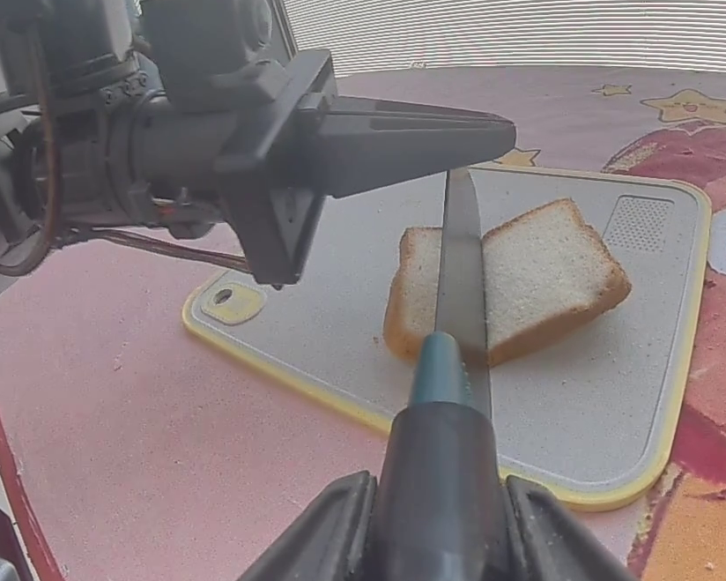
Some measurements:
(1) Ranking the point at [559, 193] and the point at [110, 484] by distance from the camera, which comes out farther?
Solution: point at [559, 193]
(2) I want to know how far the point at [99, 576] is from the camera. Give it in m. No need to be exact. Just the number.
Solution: 0.16
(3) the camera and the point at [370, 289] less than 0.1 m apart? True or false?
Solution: false
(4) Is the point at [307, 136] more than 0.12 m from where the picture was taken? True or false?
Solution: true
